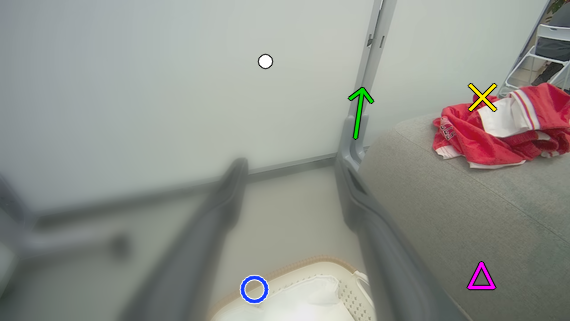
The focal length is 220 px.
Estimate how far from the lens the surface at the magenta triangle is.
13.5 in
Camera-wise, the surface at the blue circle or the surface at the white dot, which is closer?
The surface at the blue circle
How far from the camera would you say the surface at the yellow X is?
18.2 in
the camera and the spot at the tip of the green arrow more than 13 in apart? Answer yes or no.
Yes
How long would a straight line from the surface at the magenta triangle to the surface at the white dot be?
24.3 in
